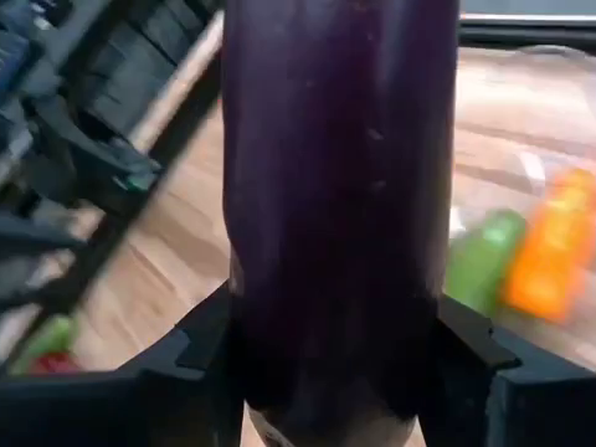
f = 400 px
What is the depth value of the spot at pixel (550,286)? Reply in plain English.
Relative to the camera, the spot at pixel (550,286) sits at a depth of 10.6 inches.
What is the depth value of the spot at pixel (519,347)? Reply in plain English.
Relative to the camera, the spot at pixel (519,347) sits at a depth of 2.6 inches.
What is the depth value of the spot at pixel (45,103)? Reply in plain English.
Relative to the camera, the spot at pixel (45,103) sits at a depth of 11.6 inches.
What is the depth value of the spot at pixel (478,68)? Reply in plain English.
Relative to the camera, the spot at pixel (478,68) sits at a depth of 16.3 inches.
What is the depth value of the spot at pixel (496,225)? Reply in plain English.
Relative to the camera, the spot at pixel (496,225) sits at a depth of 12.0 inches.
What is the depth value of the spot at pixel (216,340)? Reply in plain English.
Relative to the camera, the spot at pixel (216,340) sits at a depth of 2.7 inches.
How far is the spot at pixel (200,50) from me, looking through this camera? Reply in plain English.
The estimated depth of the spot at pixel (200,50) from the camera is 30.4 inches.
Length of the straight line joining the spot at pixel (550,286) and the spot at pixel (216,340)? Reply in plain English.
A string stretched from the spot at pixel (550,286) to the spot at pixel (216,340) would measure 10.7 inches.
